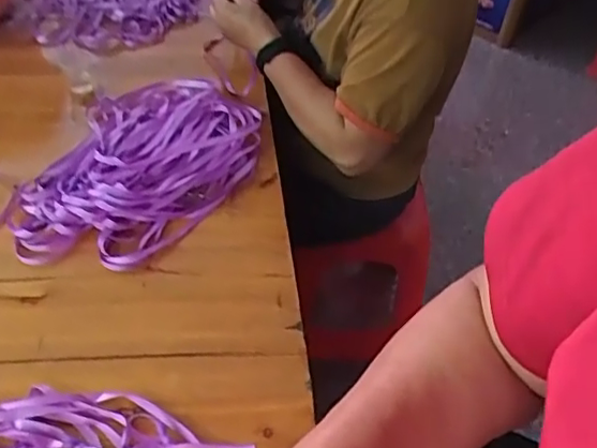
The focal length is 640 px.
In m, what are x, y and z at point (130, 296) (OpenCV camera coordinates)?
(-0.198, 0.085, 0.745)

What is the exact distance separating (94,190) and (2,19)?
0.568 meters

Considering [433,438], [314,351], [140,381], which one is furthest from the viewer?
[314,351]

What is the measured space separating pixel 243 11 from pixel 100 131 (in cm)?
30.5

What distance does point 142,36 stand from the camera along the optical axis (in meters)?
1.173

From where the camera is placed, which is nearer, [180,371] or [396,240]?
[180,371]

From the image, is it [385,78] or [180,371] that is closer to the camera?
[180,371]

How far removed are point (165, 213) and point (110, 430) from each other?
296 mm

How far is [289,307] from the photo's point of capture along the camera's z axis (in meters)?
0.751

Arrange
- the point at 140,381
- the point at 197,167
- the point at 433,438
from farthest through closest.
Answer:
the point at 197,167
the point at 140,381
the point at 433,438

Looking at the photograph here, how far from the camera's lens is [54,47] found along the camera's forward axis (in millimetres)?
1127

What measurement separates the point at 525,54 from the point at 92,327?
6.002 ft

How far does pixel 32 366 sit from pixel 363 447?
1.638 feet

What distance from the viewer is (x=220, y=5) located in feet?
3.364

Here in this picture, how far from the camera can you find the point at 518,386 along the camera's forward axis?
360mm

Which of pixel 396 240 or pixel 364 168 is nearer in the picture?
pixel 364 168

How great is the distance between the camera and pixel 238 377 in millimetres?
689

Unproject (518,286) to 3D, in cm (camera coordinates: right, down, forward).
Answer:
(11.1, 3.2, 32.8)

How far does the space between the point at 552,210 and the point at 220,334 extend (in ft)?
1.608

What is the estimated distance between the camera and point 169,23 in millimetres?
1266

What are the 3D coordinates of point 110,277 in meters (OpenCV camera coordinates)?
(-0.224, 0.063, 0.757)

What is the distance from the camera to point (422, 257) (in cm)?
124.3

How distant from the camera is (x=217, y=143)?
0.922 meters
